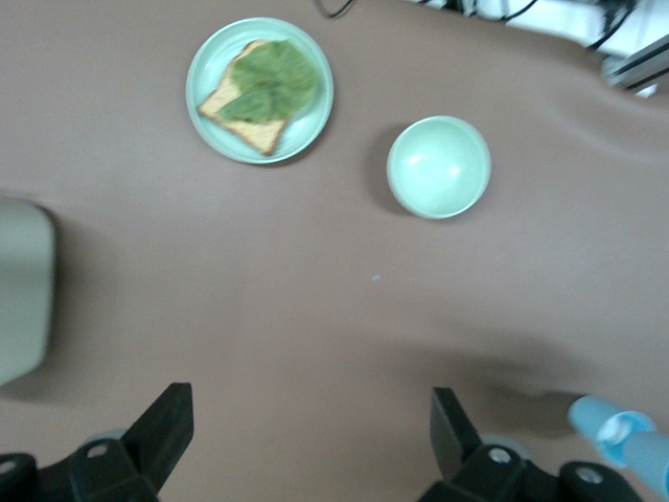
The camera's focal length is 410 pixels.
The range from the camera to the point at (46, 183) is 581 millimetres.
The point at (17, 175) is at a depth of 579 millimetres.
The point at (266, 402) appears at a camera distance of 610 millimetres.
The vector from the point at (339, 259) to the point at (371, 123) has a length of 204 millimetres.
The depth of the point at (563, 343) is 617 millimetres.
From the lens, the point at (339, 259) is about 600 millimetres away.
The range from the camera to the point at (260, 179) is 590 millimetres.
